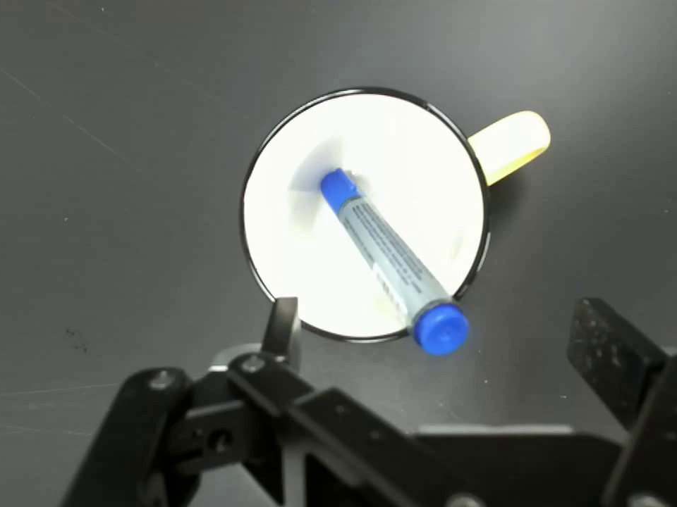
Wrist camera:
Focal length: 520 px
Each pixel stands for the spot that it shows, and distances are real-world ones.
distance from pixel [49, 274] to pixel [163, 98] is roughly 13.3 cm
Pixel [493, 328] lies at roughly 26.3 cm from the camera.
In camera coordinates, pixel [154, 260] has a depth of 30.9 cm.
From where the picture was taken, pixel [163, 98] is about 30.5 cm away.
